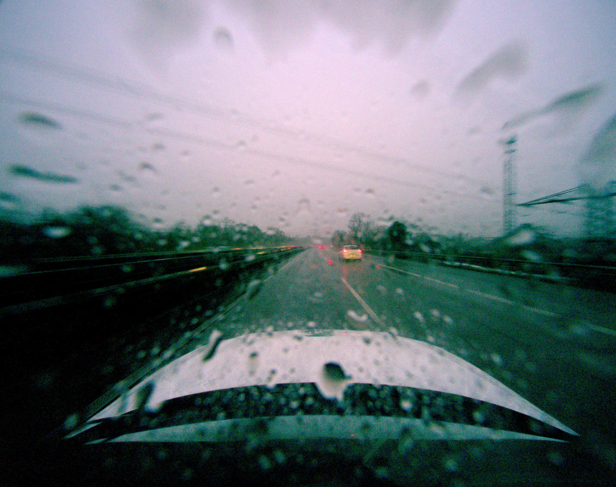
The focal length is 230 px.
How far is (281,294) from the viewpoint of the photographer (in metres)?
7.15

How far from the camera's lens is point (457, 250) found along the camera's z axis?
35.0 m

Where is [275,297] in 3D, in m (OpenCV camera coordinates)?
(-1.07, 1.60, 6.74)

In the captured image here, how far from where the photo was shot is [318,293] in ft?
23.5

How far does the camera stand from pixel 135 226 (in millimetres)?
26873

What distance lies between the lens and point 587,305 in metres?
5.55

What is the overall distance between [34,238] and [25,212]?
2.63 metres

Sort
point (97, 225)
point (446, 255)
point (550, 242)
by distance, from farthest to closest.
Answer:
point (97, 225), point (446, 255), point (550, 242)

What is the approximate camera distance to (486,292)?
6.93 meters

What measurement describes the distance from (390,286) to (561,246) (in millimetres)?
10714

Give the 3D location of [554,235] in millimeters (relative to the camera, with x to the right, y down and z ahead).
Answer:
(12565, -344, 11967)

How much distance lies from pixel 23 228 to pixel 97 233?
223 inches

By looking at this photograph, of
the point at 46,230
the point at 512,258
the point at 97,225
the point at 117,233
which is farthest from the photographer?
the point at 117,233

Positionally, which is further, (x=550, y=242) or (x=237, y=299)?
(x=550, y=242)

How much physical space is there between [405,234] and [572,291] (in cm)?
2948

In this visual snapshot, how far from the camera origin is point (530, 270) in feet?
45.7

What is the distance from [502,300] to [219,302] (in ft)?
24.4

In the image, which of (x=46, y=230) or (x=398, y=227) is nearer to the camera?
(x=46, y=230)

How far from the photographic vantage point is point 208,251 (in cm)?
999

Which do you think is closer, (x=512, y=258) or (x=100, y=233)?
(x=512, y=258)

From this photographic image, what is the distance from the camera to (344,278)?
10.2m

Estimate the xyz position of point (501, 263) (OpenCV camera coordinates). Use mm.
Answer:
(9555, 1063, 11628)

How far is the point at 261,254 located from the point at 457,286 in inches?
488
